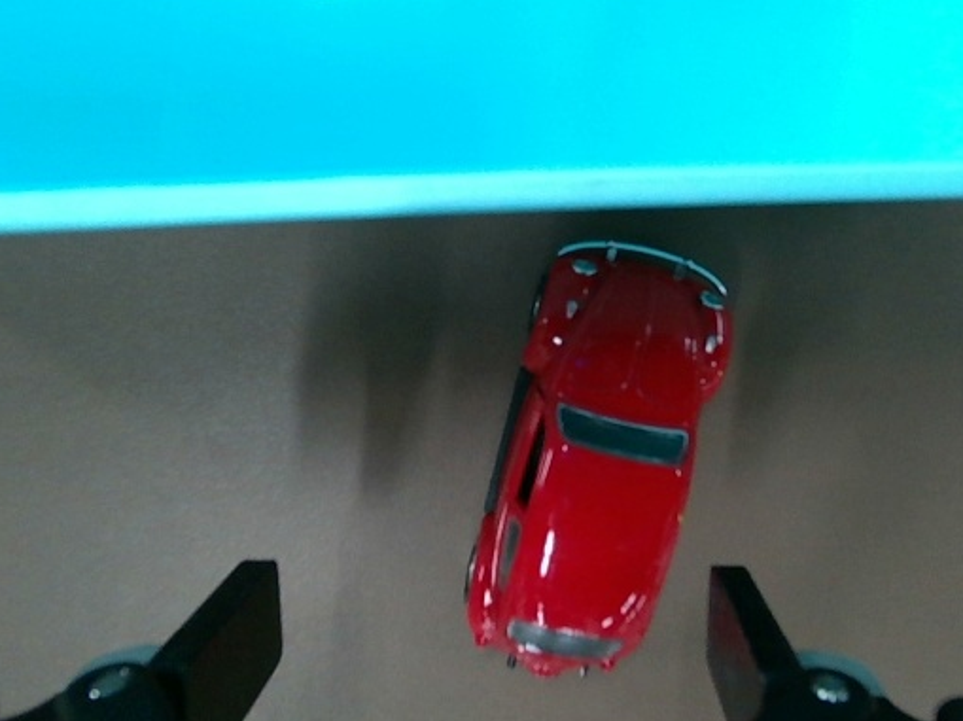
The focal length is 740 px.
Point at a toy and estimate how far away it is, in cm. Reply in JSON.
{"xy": [627, 354], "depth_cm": 16.9}
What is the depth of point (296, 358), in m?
0.19
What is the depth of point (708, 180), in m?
0.14
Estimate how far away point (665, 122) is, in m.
0.19
